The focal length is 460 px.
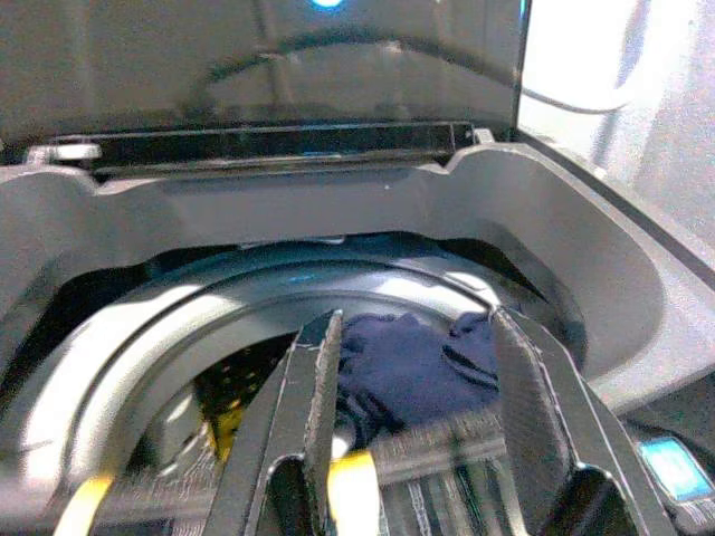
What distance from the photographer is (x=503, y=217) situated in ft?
1.39

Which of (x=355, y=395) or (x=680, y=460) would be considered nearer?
(x=680, y=460)

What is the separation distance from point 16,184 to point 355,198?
0.25 metres

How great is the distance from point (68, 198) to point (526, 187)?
0.36m

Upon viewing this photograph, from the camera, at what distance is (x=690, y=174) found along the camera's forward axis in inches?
26.85

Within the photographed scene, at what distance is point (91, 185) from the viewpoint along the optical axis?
0.34m

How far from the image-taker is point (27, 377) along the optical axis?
350mm

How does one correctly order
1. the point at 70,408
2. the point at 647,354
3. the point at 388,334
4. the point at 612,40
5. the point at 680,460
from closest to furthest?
the point at 680,460
the point at 647,354
the point at 70,408
the point at 388,334
the point at 612,40

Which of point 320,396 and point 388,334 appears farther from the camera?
point 388,334

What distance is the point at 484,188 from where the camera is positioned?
408mm

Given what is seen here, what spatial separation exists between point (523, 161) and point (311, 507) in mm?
373

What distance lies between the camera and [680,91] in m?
0.68

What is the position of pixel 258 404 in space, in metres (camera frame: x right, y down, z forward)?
(-0.017, 0.023, 0.077)

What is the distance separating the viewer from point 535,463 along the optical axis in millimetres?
78

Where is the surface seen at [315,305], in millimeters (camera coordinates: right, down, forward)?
(-51, 43, 505)

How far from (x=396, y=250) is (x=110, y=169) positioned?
0.28 metres

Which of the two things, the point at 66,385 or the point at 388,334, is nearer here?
the point at 66,385

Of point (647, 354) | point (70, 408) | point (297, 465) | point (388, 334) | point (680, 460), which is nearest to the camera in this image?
point (297, 465)

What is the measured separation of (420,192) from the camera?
407mm

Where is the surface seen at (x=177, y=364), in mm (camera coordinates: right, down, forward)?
(-191, 101, 471)

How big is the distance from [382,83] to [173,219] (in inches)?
8.44

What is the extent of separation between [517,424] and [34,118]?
0.41 m

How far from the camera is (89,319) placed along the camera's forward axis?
0.40 meters
